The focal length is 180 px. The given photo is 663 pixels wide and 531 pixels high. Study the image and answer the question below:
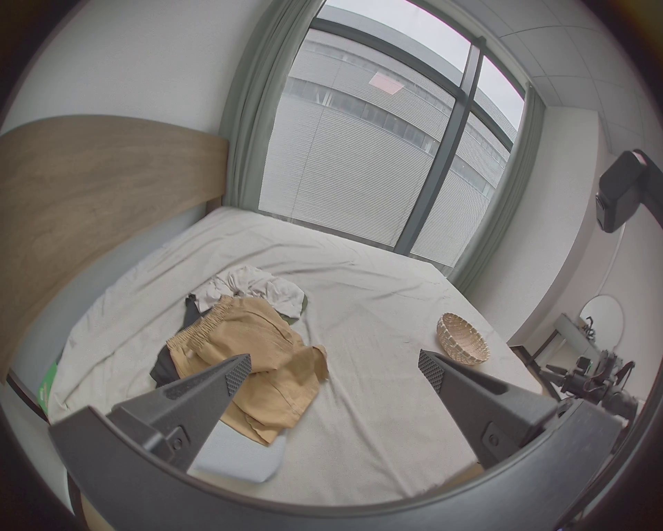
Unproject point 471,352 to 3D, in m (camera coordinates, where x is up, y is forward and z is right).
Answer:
(-0.390, 0.627, 0.634)

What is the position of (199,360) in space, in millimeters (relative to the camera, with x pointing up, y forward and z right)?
(-184, 274, -256)

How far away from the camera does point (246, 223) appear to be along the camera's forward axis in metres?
1.030

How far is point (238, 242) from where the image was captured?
0.800 metres

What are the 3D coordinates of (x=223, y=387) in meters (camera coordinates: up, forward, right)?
(-0.054, 0.063, -0.048)

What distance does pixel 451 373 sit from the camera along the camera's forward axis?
0.203ft

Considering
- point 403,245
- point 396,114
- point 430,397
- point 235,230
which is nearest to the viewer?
point 430,397

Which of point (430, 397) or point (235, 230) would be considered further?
point (235, 230)

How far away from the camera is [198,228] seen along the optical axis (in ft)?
2.511

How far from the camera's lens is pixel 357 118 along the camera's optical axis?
110.2cm

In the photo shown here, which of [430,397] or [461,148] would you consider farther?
[461,148]

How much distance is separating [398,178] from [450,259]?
3.418ft

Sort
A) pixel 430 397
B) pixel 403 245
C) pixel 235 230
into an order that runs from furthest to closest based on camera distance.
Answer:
pixel 403 245
pixel 235 230
pixel 430 397

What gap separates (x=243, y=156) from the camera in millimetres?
1009

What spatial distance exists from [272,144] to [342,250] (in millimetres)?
940

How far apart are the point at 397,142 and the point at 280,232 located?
116.7cm

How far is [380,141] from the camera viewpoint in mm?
1204

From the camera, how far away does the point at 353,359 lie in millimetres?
481

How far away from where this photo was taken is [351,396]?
0.378 m

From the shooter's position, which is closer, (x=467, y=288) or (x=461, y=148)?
(x=461, y=148)

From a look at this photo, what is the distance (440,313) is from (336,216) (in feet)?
3.438

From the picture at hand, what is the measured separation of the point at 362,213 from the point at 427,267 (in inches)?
30.94

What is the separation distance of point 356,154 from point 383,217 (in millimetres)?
577
